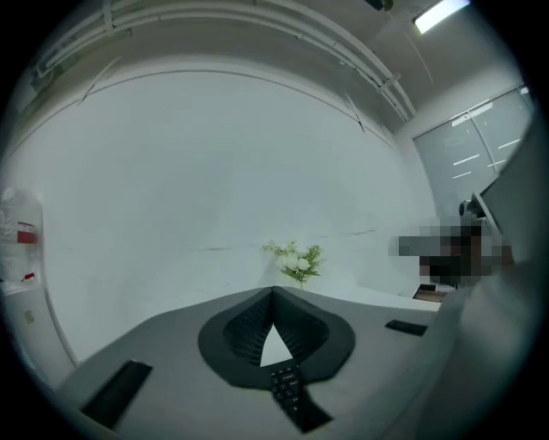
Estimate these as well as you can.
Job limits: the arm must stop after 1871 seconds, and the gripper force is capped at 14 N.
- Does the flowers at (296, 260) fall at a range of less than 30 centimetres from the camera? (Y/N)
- N.
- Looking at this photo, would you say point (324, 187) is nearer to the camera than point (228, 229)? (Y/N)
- N.
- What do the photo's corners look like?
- Dark, from the fisheye lens
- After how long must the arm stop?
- 1871 seconds
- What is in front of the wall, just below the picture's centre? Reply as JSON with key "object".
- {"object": "flowers"}
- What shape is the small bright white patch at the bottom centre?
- Triangular
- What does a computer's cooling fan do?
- It moves air over hot parts to keep them from overheating.
